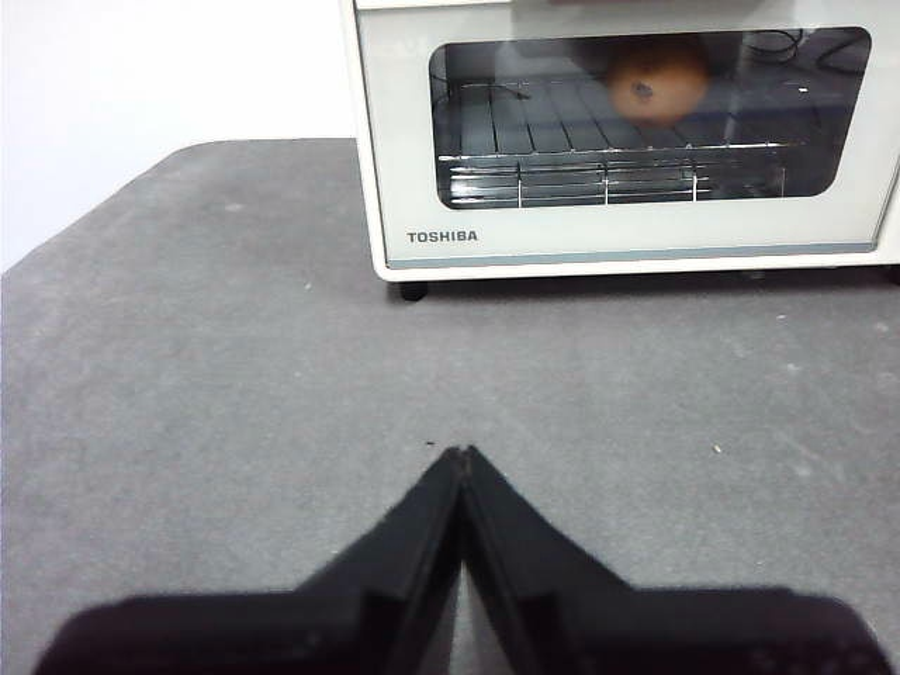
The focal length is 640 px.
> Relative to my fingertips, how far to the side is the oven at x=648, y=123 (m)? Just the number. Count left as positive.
-0.099
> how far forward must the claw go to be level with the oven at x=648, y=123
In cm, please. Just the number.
25.6
